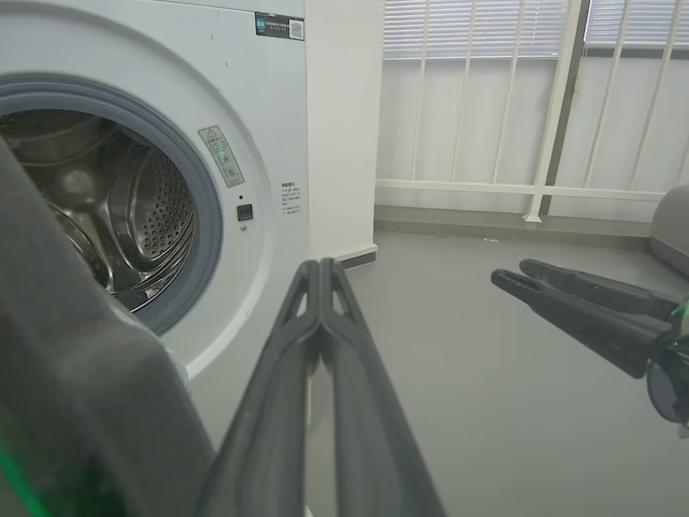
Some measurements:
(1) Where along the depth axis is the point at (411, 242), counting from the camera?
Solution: 166.9 cm
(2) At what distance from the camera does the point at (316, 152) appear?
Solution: 117.3 cm
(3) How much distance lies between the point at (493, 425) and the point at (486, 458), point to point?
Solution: 8.8 cm
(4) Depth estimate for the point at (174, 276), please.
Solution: 50.5 cm
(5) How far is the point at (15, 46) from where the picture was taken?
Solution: 29.5 cm
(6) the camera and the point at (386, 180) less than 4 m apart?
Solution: Yes
